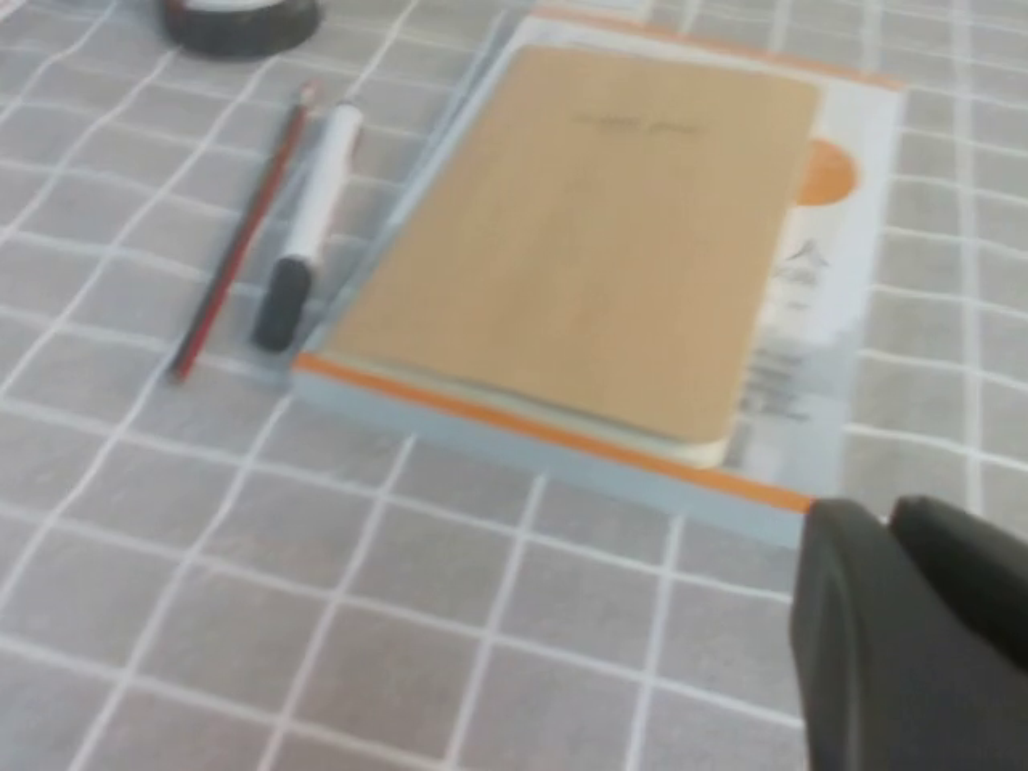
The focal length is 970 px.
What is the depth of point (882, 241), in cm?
41.2
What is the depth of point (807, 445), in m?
0.322
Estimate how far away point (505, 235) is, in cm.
36.8
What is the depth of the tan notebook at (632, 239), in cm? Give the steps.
Physical size: about 13.5 cm
Opposite edges: (434, 183), (766, 278)
Size in the image = sqrt((766 - 434)^2 + (278 - 183)^2) = 345 px
Depth = focal length * physical size / size in the image = 970 * 13.5 / 345 = 38.0 cm
